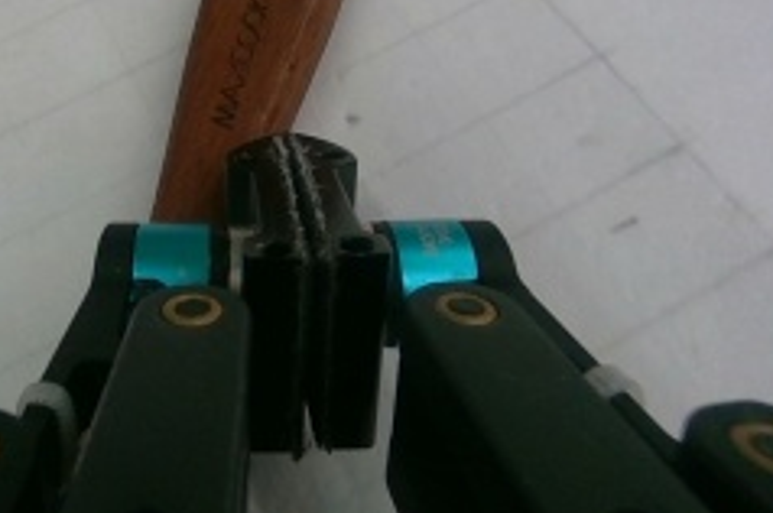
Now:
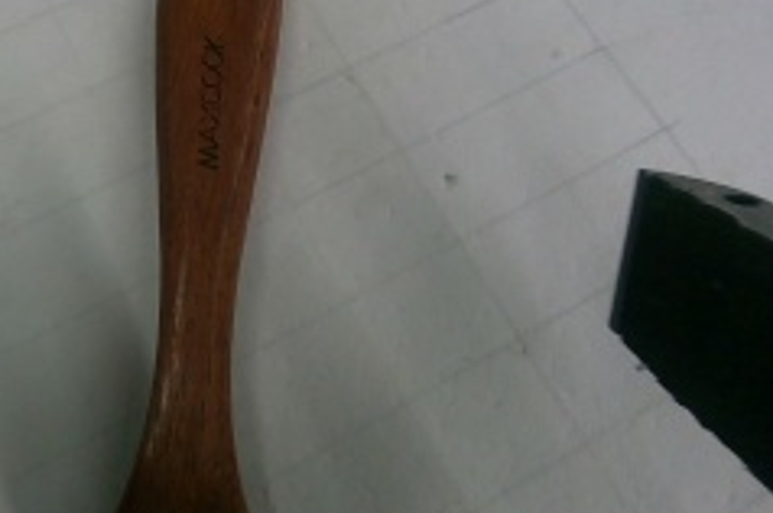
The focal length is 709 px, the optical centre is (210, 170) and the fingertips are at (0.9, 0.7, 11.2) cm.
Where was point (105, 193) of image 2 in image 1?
out of view
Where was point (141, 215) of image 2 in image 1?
[21, 171]
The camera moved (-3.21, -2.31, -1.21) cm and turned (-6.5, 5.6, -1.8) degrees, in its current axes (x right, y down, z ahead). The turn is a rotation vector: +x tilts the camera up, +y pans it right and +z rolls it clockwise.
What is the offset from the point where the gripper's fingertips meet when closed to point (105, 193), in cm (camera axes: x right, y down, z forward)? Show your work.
Same point in image 1: out of view, so can't triangulate
Depth ≈ 13.1 cm
Right of the camera = (x − centre x) × depth ÷ focal length = (105 − 210) × 13.1 ÷ 709 = -1.9 cm
Down from the camera = (y − centre y) × depth ÷ focal length = (193 − 170) × 13.1 ÷ 709 = 0.4 cm
From the fingertips = (right, down, depth) − fingertips = (-1.9, 0.4, 13.1) − (0.9, 0.7, 11.2) = (-2.8, -0.3, 1.9) cm
Would closing now pinch that exact spot? no
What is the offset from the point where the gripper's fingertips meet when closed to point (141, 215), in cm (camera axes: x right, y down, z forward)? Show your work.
Same point in image 1: (21, 171)
Lens distortion: small
Corrected for the turn = (21, 171) rotated by (6.5, -5.6, 1.8) degrees = (-56, 82)
Parallax in x = -56 − 141 = -197 px
Pixels from centre = -56 − 210 = -266 px
Depth = (focal length × move right − pixels from centre × move ahead) ÷ parallax = (709 × (-3.21) − (-266) × (-1.21)) ÷ (-197) = (-2275.89 − 321.86) ÷ (-197) = -2597.75 ÷ (-197) = 13.2 cm
Right of the camera = (x − centre x) × depth ÷ focal length = (141 − 210) × 13.2 ÷ 709 = -1.3 cm
Down from the camera = (y − centre y) × depth ÷ focal length = (215 − 170) × 13.2 ÷ 709 = 0.8 cm
From the fingertips = (right, down, depth) − fingertips = (-1.3, 0.8, 13.2) − (0.9, 0.7, 11.2) = (-2.2, 0.1, 2.0) cm
Would closing now pinch that exact spot? no
